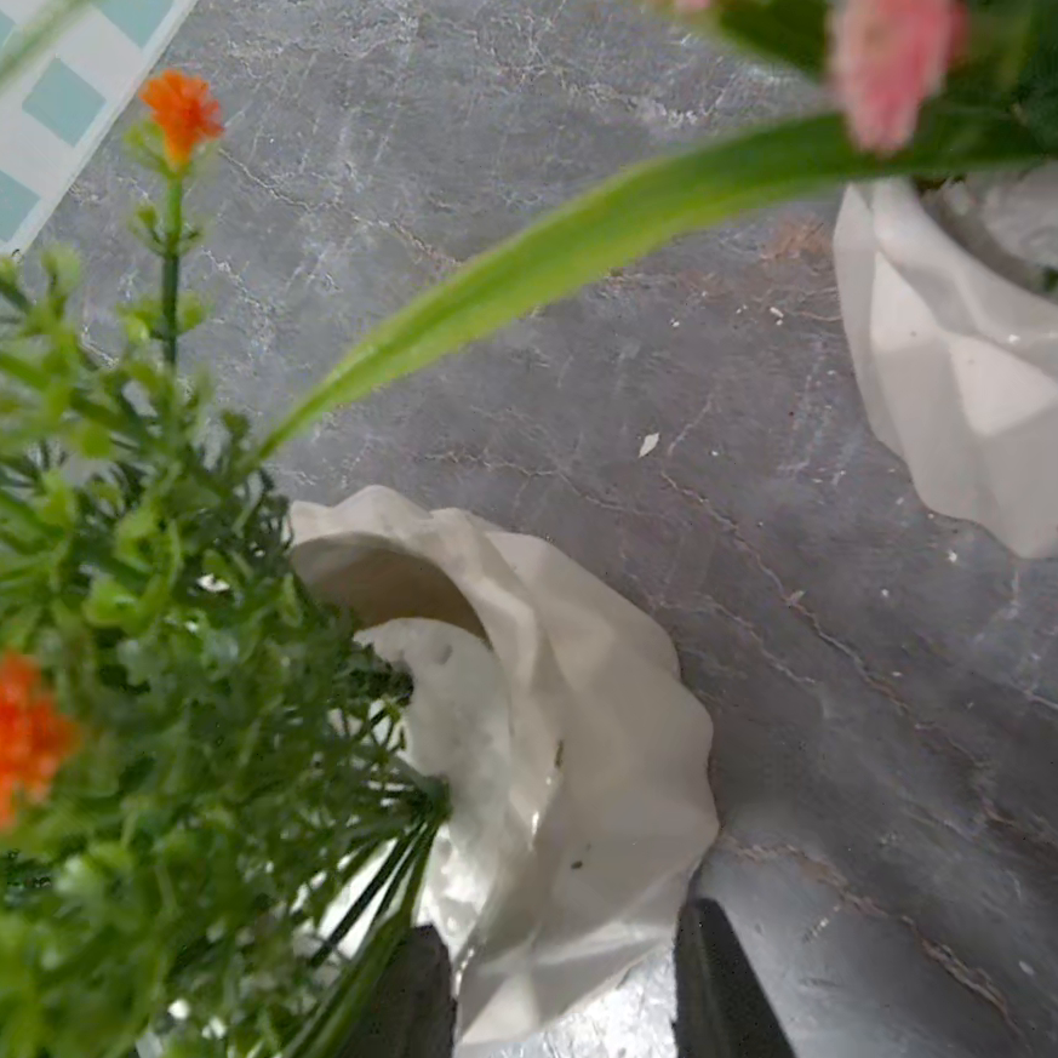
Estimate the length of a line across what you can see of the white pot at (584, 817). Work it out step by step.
Actual span ≈ 8.0 cm
Edges: (456, 510), (619, 977)
Apparent span = sqrt((619 - 456)^2 + (977 - 510)^2) = 495 px
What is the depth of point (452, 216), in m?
0.252
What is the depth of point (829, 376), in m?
0.187
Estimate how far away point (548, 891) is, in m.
0.113
